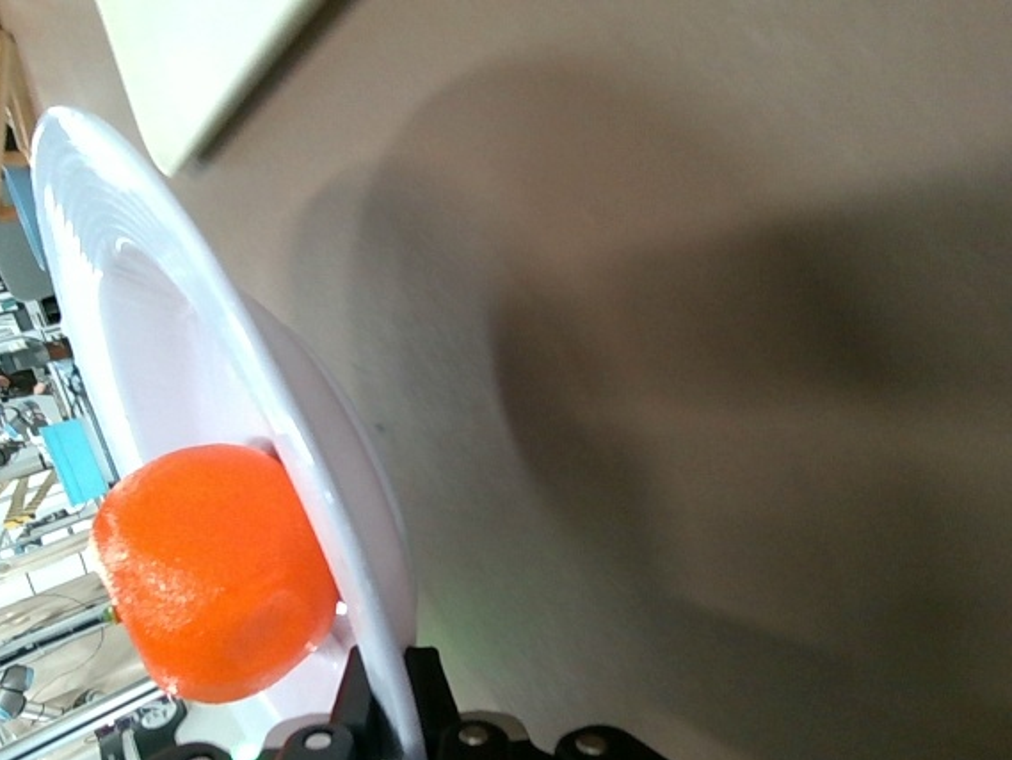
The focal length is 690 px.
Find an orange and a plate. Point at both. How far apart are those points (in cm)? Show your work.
Orange: pixel (219, 579), depth ≈ 16.5 cm
Plate: pixel (187, 363), depth ≈ 22.9 cm
Difference across the image ≈ 6.6 cm
Depth difference = 22.9 - 16.5 = 6.4 cm
Straight-line distance = sqrt(difference across the image^2 + depth difference^2) = sqrt(6.6^2 + 6.4^2) = 9.2 cm
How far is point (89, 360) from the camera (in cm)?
24.4
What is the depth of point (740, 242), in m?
0.11
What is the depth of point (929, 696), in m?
0.11
